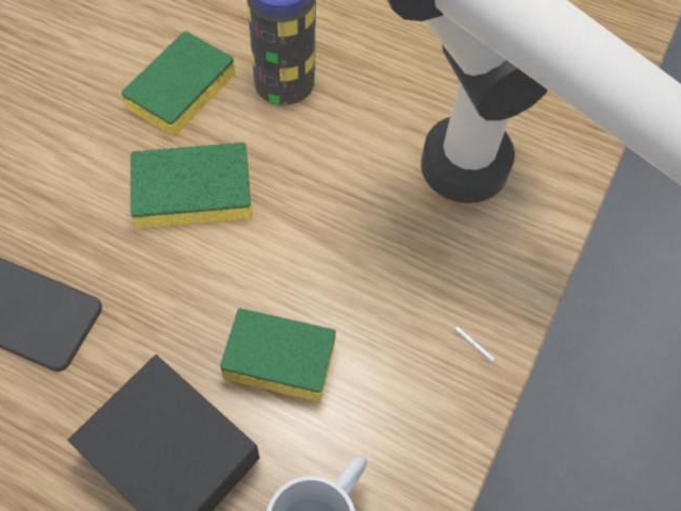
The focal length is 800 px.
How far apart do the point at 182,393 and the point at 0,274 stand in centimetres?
22.7

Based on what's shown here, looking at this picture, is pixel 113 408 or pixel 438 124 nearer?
pixel 113 408

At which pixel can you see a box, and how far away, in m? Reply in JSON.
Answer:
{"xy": [165, 444], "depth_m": 0.622}

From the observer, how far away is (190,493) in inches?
23.84

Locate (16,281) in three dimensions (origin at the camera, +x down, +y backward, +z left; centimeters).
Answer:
(2.4, -72.4, 30.0)

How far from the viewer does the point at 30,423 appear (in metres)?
0.67

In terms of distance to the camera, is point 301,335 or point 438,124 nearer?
point 301,335

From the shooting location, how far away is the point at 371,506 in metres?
0.65

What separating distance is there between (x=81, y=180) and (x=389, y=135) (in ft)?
1.04

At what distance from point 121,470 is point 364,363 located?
0.23 m

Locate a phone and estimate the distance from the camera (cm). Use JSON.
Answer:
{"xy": [12, 308], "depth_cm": 71.1}

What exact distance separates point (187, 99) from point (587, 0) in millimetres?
473

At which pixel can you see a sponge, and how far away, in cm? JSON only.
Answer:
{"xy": [189, 185], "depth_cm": 75.8}

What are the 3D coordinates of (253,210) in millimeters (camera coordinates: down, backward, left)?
(-44, -779, 85)

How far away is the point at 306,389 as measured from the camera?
666 millimetres

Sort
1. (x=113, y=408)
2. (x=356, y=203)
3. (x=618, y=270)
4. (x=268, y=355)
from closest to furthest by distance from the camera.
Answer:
(x=113, y=408) → (x=268, y=355) → (x=356, y=203) → (x=618, y=270)

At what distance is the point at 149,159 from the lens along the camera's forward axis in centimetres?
77.1

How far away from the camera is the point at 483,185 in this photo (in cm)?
76.3

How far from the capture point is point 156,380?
2.122 ft

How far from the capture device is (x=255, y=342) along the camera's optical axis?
0.68 m
